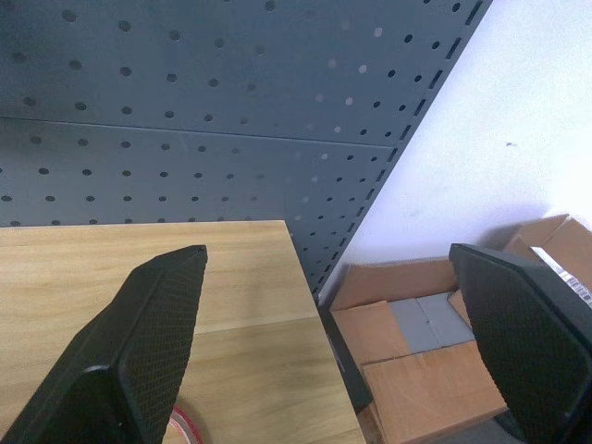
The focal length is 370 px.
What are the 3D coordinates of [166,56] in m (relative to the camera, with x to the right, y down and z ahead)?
(-0.069, -0.091, 0.200)

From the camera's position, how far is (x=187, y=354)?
8.6 cm

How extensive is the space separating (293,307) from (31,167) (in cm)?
19.9

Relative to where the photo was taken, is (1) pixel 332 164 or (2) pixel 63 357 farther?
(1) pixel 332 164

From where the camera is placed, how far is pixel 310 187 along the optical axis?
1.050 ft

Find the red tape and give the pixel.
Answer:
(185, 427)

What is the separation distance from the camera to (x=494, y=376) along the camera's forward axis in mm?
83

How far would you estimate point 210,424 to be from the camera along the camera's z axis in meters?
0.199

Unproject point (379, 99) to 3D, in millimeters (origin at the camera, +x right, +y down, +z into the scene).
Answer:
(64, -90, 267)

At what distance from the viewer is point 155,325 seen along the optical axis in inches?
2.74

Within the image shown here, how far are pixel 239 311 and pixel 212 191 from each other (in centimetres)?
9.5

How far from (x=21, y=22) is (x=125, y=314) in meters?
0.180

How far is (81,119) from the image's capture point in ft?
0.702

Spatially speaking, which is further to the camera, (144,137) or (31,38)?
(144,137)

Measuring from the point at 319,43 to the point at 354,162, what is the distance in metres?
0.115

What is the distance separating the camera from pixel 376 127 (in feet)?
0.944

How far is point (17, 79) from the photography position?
18.7 centimetres

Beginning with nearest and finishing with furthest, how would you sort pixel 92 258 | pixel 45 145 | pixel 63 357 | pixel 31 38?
pixel 63 357 → pixel 31 38 → pixel 45 145 → pixel 92 258
